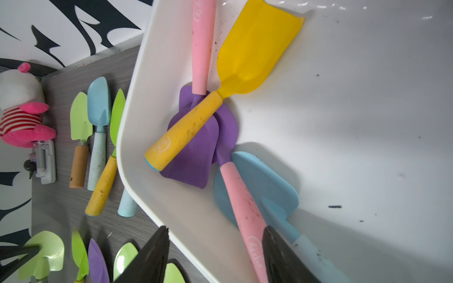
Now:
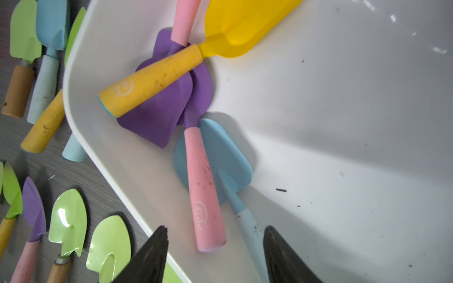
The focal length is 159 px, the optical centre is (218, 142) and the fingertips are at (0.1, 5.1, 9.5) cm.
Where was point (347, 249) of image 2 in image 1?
out of view
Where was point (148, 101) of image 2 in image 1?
[183, 150]
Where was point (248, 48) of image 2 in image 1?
[262, 80]
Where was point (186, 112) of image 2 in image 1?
[218, 150]
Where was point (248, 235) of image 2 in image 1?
[313, 265]
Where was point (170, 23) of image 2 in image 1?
[189, 79]
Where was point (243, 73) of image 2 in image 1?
[263, 101]
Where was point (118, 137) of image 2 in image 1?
[163, 187]
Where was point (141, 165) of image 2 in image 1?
[188, 209]
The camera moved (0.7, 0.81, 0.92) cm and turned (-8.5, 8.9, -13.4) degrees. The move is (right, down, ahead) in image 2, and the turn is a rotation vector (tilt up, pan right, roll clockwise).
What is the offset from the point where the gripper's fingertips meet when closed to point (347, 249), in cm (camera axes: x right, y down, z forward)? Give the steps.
Same point in image 1: out of view, so can't triangulate
Depth ≈ 13.7 cm
Right of the camera ≈ 11.2 cm
Down from the camera ≈ 8.6 cm
From the fingertips = (right, down, depth) - fingertips = (11.2, 8.6, 13.7) - (0.1, 5.1, 9.5) = (11.1, 3.5, 4.2) cm
Between the fingers? no
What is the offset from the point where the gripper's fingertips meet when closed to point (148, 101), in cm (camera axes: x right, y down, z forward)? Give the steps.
Same point in image 1: (183, 150)
Lens distortion: small, but non-square pixels can throw off triangulation
Depth ≈ 16.9 cm
Right of the camera ≈ -7.5 cm
Down from the camera ≈ -4.0 cm
From the fingertips = (right, down, depth) - fingertips = (-7.5, -4.0, 16.9) - (0.1, 5.1, 9.5) = (-7.6, -9.1, 7.4) cm
Between the fingers? no
